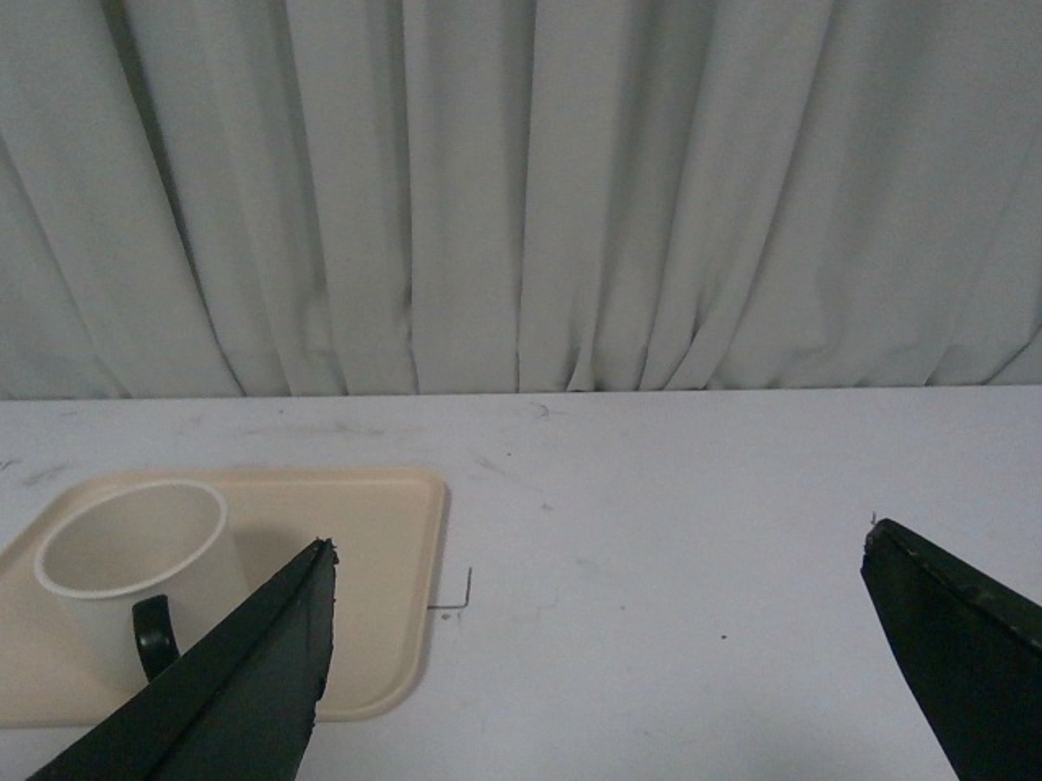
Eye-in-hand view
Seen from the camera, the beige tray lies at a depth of 49.1 cm.
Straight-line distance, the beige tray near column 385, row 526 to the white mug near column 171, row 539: 14.4 cm.
